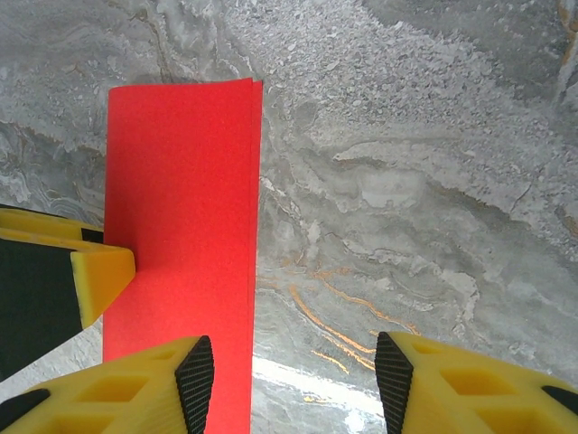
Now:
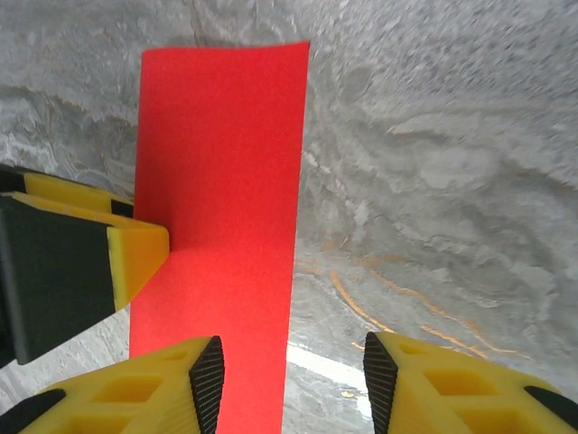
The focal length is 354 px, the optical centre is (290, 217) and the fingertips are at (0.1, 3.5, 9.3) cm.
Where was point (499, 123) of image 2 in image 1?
[424, 150]
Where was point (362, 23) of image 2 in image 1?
[308, 64]
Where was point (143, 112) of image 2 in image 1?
[111, 145]
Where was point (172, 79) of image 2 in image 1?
[140, 112]
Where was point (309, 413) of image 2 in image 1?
[276, 420]
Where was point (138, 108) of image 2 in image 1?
[107, 141]
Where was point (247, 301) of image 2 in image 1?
[210, 314]
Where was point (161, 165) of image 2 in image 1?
[131, 193]
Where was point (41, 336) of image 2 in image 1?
[11, 356]
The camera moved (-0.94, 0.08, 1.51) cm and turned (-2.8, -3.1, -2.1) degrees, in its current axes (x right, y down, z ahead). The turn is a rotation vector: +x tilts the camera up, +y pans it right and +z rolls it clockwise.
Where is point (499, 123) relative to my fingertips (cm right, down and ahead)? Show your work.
Match in image 1: (424, 150)
Lens distortion: small
With the camera's turn undone = (424, 150) rotated by (2.8, 3.1, 2.1) degrees = (451, 136)
Shift in x = 451 − 499 = -48 px
Pixels from centre = 451 − 290 = 161 px
Depth = (focal length × move right − pixels from centre × move ahead) / shift = (354 × (-0.94) − 161 × 1.51) / (-48) = (-332.76 − 243.11) / (-48) = -575.87 / (-48) = 12.0 cm
Right of the camera = (x − centre x) × depth / focal length = (499 − 290) × 12.0 / 354 = 7.1 cm
Down from the camera = (y − centre y) × depth / focal length = (123 − 217) × 12.0 / 354 = -3.2 cm
From the fingertips = (right, down, depth) − fingertips = (7.1, -3.2, 12.0) − (0.1, 3.5, 9.3) = (7.0, -6.7, 2.7) cm
Between the fingers? no
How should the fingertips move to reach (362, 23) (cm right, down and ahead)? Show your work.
Match in image 1: (308, 64)
Lens distortion: small
With the camera's turn undone = (308, 64) rotated by (2.8, 3.1, 2.1) degrees = (334, 43)
Shift in x = 334 − 362 = -28 px
Pixels from centre = 334 − 290 = 44 px
Depth = (focal length × move right − pixels from centre × move ahead) / shift = (354 × (-0.94) − 44 × 1.51) / (-28) = (-332.76 − 66.44) / (-28) = -399.2 / (-28) = 14.3 cm
Right of the camera = (x − centre x) × depth / focal length = (362 − 290) × 14.3 / 354 = 2.9 cm
Down from the camera = (y − centre y) × depth / focal length = (23 − 217) × 14.3 / 354 = -7.8 cm
From the fingertips = (right, down, depth) − fingertips = (2.9, -7.8, 14.3) − (0.1, 3.5, 9.3) = (2.8, -11.3, 5.0) cm
Between the fingers? no
